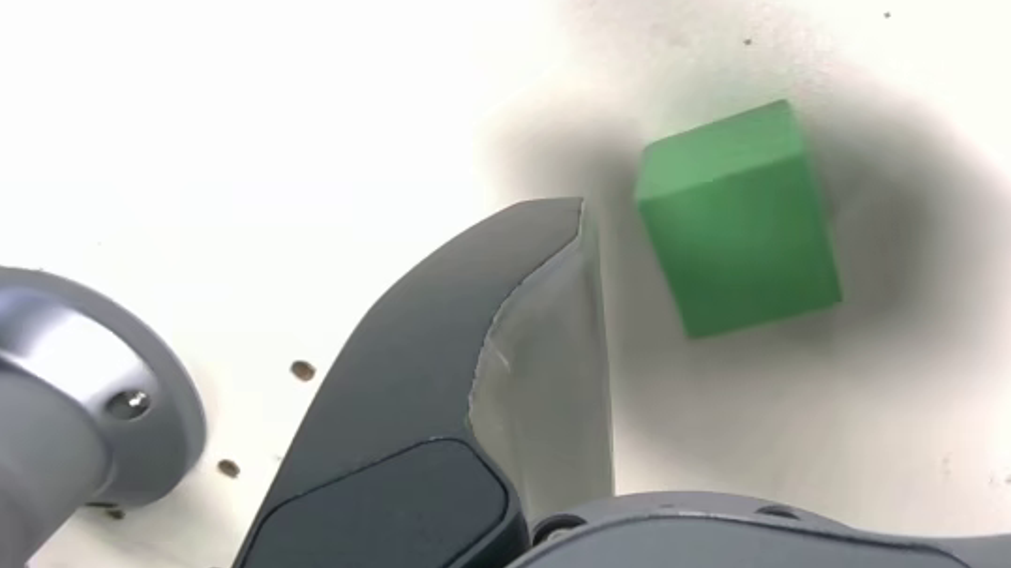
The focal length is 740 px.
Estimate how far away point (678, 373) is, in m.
0.237
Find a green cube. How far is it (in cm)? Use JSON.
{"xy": [728, 201], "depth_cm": 16.3}
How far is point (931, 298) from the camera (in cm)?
21.2
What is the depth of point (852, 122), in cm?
19.0
